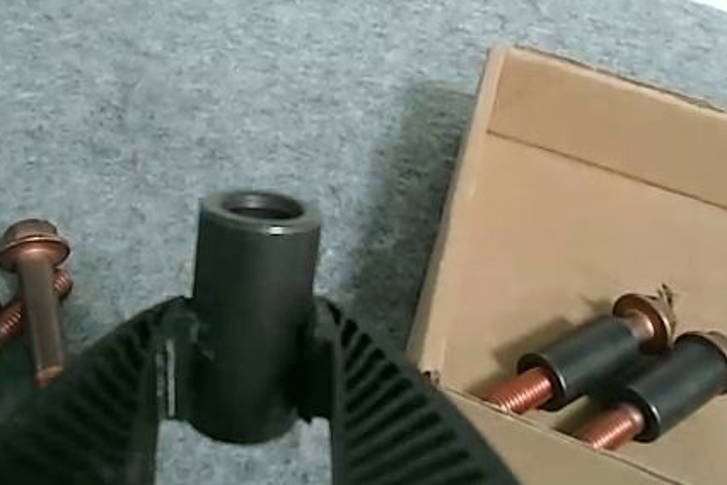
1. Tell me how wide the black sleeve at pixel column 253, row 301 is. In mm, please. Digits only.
18
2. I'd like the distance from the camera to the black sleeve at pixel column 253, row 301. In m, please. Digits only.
0.117
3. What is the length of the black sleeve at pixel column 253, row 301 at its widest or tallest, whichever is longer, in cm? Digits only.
4.1
